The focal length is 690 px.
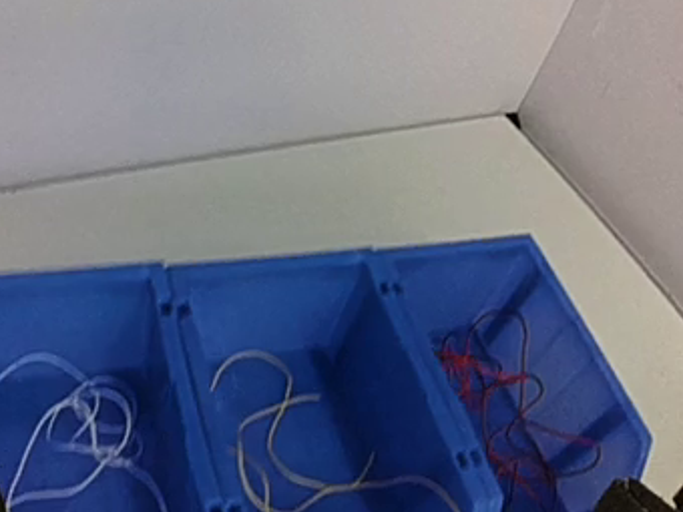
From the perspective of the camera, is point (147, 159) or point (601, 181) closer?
point (147, 159)

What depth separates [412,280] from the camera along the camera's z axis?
1.745 ft

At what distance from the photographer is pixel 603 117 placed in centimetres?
81.0

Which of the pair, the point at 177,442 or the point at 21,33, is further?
the point at 21,33

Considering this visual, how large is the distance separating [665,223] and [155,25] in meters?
0.618

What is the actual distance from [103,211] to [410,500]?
36.3 centimetres

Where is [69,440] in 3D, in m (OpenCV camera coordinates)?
(-0.189, 0.134, 0.445)

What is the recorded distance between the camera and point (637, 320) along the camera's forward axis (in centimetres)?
70.7

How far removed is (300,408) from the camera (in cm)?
51.9

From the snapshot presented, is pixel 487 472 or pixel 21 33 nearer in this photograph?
pixel 487 472

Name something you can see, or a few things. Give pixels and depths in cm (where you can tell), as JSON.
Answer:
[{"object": "yellowish cable", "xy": [322, 486]}, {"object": "white cable", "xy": [81, 446]}, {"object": "bin", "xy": [191, 486], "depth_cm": 35.7}]

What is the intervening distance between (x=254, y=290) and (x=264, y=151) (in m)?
0.274

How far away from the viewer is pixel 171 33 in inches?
21.46

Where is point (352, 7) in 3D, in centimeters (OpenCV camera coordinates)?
(1.2, -23.9, 62.7)

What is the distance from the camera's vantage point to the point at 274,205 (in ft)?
2.178

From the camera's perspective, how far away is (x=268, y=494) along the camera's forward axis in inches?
17.88

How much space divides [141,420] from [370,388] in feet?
0.551

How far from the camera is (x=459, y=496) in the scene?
0.398 metres
